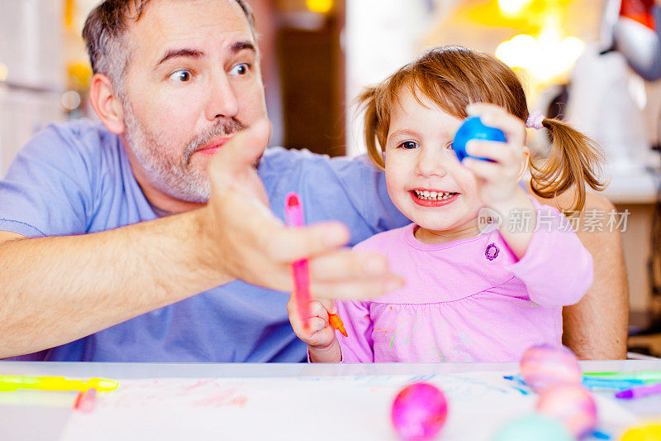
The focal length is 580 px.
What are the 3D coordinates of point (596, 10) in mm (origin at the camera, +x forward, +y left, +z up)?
(2883, -1318, 1041)

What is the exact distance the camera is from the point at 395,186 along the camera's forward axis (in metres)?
0.97

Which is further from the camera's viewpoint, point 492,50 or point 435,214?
point 492,50

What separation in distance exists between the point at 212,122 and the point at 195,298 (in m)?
0.35

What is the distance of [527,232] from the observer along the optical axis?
2.58 ft

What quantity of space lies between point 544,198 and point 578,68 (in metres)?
1.58

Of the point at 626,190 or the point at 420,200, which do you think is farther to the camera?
the point at 626,190

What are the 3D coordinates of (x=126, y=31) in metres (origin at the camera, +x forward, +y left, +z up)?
(1.21, 0.42, 0.39)

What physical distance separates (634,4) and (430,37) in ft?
5.54

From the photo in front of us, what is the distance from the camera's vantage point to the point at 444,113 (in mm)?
922

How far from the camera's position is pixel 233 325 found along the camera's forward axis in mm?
1167

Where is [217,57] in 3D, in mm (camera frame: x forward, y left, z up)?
(1165, 226, 326)

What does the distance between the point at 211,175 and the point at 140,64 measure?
0.73 metres

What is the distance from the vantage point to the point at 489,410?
556 millimetres

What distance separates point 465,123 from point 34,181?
30.6 inches

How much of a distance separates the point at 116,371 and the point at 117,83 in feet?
2.48

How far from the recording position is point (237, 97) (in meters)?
1.21

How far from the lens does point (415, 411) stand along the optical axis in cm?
50

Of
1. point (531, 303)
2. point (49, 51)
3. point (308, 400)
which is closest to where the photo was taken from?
point (308, 400)

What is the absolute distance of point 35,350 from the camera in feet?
2.63

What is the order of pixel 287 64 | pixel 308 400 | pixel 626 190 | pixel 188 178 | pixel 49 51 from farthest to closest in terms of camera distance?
pixel 287 64 → pixel 49 51 → pixel 626 190 → pixel 188 178 → pixel 308 400

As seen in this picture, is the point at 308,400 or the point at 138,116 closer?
the point at 308,400

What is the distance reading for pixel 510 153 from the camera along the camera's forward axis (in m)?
0.63
